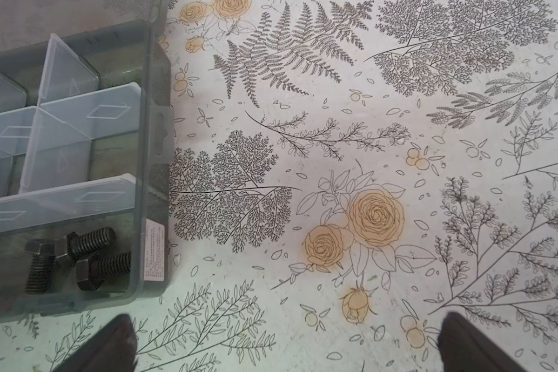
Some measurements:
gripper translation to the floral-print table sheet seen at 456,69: 14.0 centimetres to the right; 2.9 centimetres up; 19.4 centimetres forward
